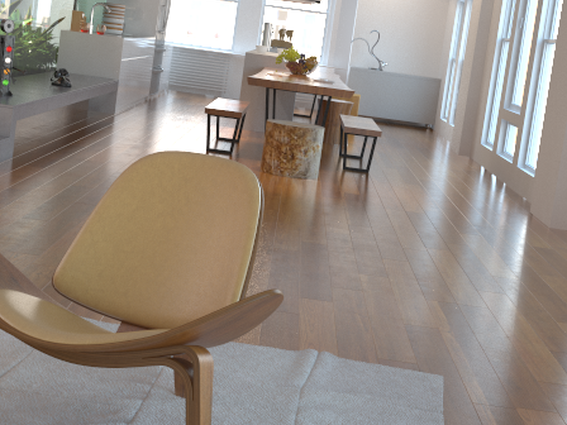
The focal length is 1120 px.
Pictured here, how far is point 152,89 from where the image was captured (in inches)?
575

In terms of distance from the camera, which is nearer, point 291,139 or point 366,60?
point 291,139

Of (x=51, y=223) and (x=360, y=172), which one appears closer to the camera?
(x=51, y=223)

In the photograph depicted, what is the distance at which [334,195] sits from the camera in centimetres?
805

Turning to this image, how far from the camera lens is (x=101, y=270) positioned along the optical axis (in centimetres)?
309

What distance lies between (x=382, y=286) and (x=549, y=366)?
1147 mm

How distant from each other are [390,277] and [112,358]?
118 inches

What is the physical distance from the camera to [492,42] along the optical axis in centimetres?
1196

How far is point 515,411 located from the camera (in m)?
3.67

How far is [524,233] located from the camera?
7477 millimetres

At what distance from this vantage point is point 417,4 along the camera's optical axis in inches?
635

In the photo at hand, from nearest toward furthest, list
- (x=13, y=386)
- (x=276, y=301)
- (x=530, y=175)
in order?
(x=276, y=301), (x=13, y=386), (x=530, y=175)

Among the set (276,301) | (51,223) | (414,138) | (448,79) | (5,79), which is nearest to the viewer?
(276,301)

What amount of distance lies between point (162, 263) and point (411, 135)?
37.8ft

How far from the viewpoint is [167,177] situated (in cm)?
318

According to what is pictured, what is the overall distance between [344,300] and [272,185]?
331cm

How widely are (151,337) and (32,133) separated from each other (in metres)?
7.07

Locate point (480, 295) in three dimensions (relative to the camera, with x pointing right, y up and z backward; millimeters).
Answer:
(935, -392, -5362)

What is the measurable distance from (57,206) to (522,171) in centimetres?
481

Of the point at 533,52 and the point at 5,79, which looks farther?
the point at 533,52

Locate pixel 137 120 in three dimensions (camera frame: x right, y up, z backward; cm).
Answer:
(-150, 95, -1151)

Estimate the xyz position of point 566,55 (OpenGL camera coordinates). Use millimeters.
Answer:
(2033, 1133, -8028)

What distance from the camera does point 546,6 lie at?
9655 mm
